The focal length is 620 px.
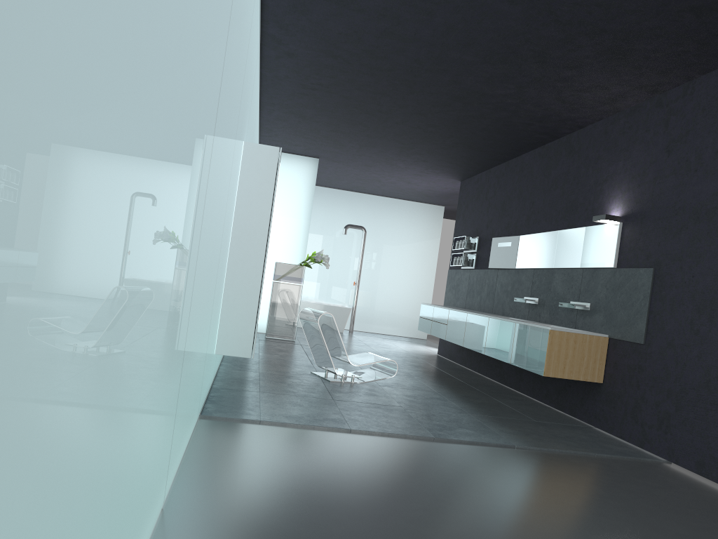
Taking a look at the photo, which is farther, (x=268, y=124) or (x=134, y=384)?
(x=268, y=124)

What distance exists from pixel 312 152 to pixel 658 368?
8223 mm

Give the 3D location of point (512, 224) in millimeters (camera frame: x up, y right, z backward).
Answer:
(981, 2569, -10376)

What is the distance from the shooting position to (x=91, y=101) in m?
1.06

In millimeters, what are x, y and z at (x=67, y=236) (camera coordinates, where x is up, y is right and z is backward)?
(78, -485, -1034)

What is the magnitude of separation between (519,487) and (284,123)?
770cm

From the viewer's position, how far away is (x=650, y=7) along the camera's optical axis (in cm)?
499

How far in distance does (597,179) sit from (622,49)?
2314mm

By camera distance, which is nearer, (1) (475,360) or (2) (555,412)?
(2) (555,412)

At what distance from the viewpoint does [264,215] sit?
21.2 feet

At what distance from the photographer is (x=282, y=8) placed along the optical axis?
594 centimetres

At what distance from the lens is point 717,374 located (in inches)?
214

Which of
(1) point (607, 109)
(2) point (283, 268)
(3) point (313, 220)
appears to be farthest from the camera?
(3) point (313, 220)

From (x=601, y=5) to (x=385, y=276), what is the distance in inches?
488

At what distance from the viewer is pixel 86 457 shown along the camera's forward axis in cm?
138

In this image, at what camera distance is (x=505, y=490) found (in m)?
4.36

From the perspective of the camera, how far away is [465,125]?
9075 mm

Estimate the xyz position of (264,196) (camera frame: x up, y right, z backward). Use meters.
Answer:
(0.89, -0.98, -6.46)

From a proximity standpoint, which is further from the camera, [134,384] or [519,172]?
[519,172]

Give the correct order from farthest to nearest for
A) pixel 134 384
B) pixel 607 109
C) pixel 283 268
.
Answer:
pixel 283 268
pixel 607 109
pixel 134 384

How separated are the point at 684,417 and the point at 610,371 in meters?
1.31

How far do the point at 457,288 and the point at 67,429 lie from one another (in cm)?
1180

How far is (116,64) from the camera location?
3.91 ft
